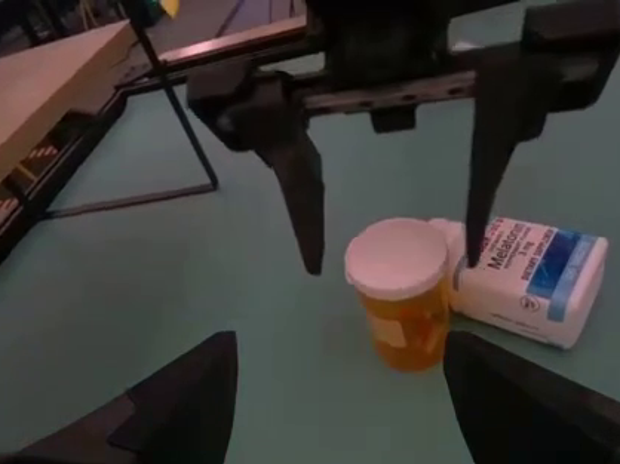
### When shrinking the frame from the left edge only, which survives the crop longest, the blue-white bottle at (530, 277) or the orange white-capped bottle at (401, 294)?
The blue-white bottle.

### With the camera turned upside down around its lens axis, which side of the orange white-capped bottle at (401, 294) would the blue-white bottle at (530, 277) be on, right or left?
Left.

